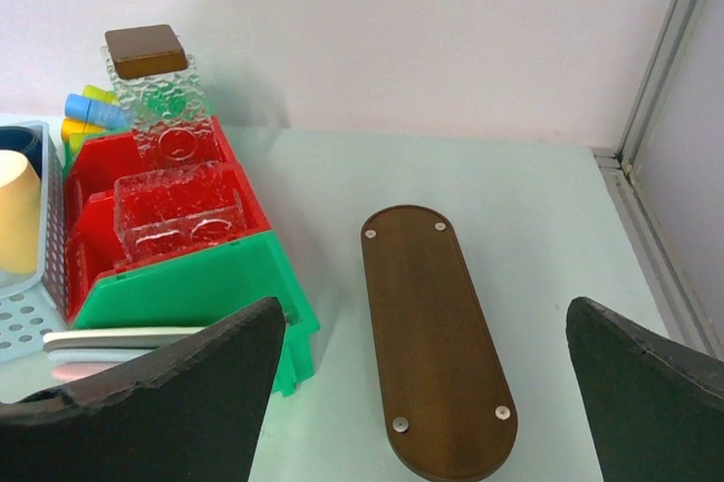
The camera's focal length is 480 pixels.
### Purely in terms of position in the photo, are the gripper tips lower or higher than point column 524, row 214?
Lower.

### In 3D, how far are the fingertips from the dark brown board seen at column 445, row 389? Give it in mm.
259 millimeters.

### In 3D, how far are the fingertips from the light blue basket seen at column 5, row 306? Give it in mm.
403 millimeters.

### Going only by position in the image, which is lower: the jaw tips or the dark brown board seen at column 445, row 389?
The dark brown board seen at column 445, row 389.

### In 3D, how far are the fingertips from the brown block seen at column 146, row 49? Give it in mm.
448 millimeters.

